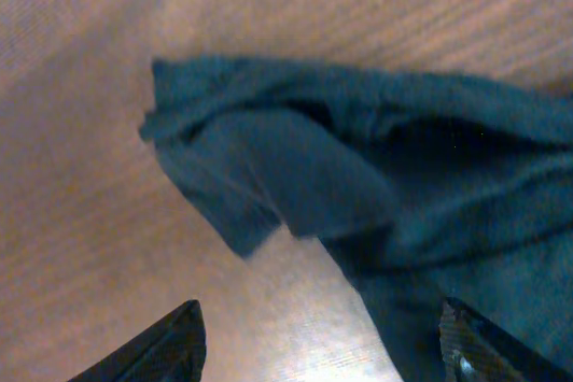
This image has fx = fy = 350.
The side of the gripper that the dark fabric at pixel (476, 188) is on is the right.
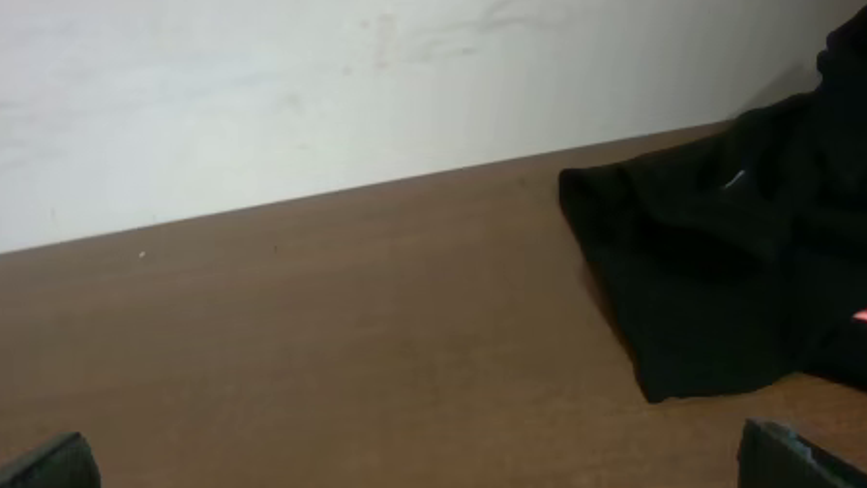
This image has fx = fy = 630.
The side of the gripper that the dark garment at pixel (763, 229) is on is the right.
